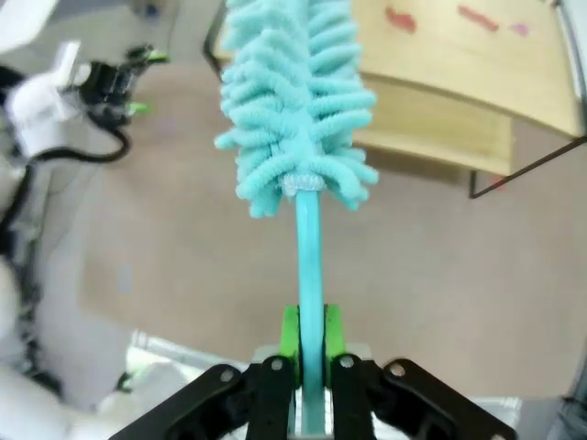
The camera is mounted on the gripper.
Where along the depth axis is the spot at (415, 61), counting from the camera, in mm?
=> About 267 millimeters.
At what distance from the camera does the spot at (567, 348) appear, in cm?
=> I'd say 51.5 centimeters.
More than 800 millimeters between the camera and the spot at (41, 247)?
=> yes
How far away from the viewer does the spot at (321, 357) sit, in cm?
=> That's 11.9 centimeters.
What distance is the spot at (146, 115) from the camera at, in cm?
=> About 67.3 centimeters.
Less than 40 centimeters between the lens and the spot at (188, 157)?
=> no
